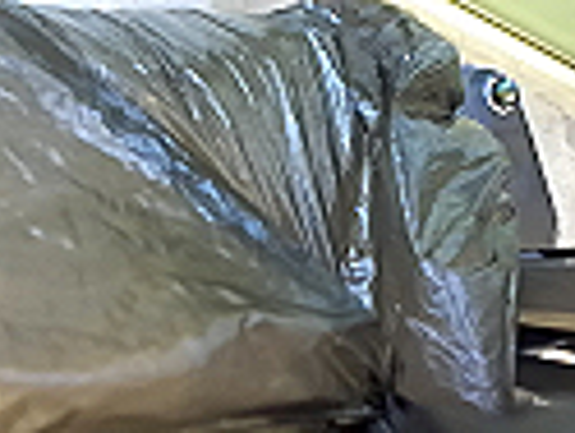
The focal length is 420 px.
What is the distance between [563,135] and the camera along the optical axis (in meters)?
1.076

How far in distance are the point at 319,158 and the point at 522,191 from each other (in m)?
0.522

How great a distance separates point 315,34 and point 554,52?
4.001ft

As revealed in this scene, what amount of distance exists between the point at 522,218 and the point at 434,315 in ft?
1.600

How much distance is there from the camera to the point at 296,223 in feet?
0.446

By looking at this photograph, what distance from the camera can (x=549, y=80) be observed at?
1072mm

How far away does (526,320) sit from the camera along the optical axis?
16.7 cm

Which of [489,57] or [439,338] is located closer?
[439,338]

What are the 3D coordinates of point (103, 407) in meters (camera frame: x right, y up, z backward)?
(-0.056, -0.059, -0.128)

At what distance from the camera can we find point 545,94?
3.486 ft

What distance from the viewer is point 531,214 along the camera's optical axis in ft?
1.826

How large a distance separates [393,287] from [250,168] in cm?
6.0

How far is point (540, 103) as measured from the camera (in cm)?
105.6

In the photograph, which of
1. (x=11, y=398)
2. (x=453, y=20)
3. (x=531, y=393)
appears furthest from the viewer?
(x=453, y=20)

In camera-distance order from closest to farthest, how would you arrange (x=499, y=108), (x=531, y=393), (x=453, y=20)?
(x=531, y=393)
(x=499, y=108)
(x=453, y=20)

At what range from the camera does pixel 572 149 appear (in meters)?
1.085

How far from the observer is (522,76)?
1.040m

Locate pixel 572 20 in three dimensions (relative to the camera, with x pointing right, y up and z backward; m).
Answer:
(0.773, 0.531, -1.126)

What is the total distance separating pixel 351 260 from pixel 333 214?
1.6cm

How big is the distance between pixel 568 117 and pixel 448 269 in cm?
120.7

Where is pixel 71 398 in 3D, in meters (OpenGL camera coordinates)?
(-0.063, -0.053, -0.123)

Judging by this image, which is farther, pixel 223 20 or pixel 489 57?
pixel 489 57
